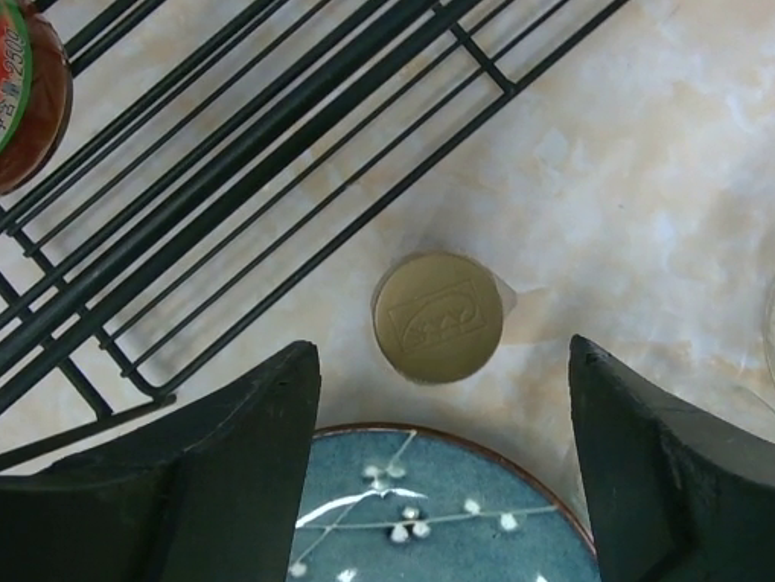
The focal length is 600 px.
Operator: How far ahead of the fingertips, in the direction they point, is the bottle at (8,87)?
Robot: Approx. 22 mm
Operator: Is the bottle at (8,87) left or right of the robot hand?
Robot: Left
